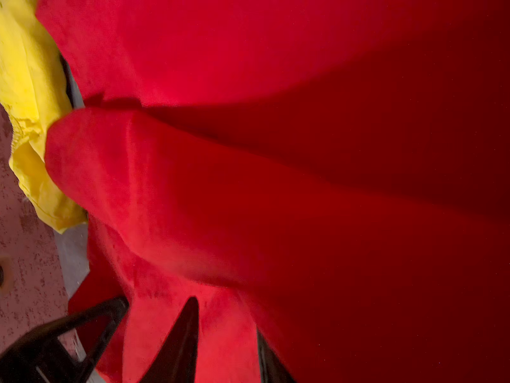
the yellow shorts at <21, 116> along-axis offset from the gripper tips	27.0 centimetres
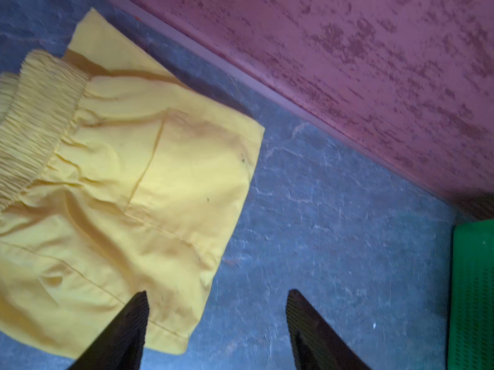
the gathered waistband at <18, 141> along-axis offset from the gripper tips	13.2 centimetres
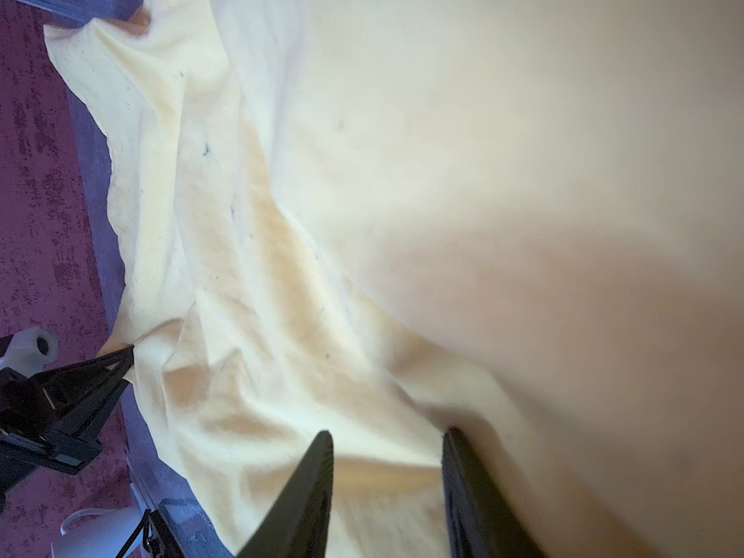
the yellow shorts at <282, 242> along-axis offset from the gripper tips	5.3 centimetres
